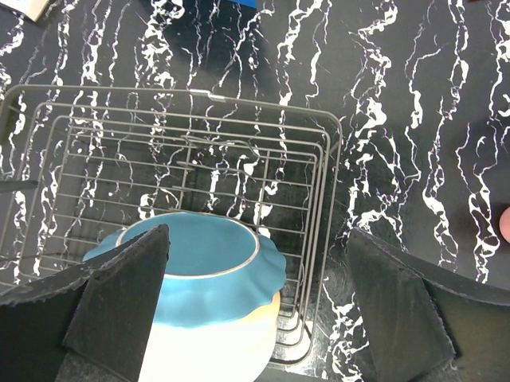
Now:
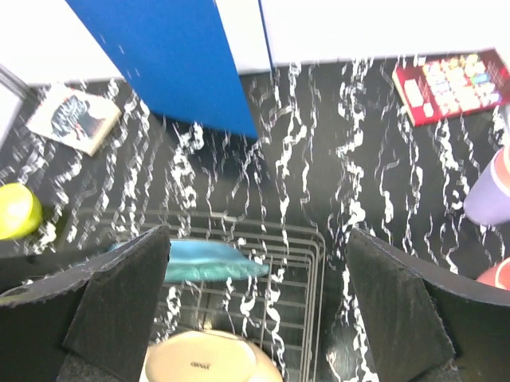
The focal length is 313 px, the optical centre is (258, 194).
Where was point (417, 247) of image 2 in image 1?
[444, 162]
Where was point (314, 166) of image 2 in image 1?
[327, 50]
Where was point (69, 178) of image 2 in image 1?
[9, 50]
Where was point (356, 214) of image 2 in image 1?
[375, 117]
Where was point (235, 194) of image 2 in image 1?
[223, 81]
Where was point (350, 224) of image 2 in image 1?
[365, 129]
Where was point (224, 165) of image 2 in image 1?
[210, 43]
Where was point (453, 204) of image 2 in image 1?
[499, 112]
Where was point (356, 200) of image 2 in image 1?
[377, 100]
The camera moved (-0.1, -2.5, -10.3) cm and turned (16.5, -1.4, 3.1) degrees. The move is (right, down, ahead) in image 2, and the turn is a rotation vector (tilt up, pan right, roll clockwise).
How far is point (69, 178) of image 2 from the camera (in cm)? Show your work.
Same point in image 1: (9, 50)
Lens distortion: small
With the camera's turn undone = (9, 50) rotated by (-16.5, 1.4, -3.1) degrees = (35, 162)
Shift in x = 35 - 69 = -34 px
Pixels from centre = 35 - 258 = -223 px
Depth = (focal length × move right - pixels from centre × move ahead) / shift = (313 × (-0.1) - (-223) × (-10.3)) / (-34) = (-31.3 - 2296.9) / (-34) = -2328.2 / (-34) = 68.5 cm
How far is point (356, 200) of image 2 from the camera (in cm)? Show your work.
Same point in image 1: (377, 100)
Lens distortion: small
With the camera's turn undone = (377, 100) rotated by (-16.5, 1.4, -3.1) degrees = (378, 186)
Shift in x = 378 - 356 = 22 px
Pixels from centre = 378 - 258 = 120 px
Depth = (focal length × move right - pixels from centre × move ahead) / shift = (313 × (-0.1) - 120 × (-10.3)) / 22 = (-31.3 - (-1236)) / 22 = 1204.7 / 22 = 54.8 cm
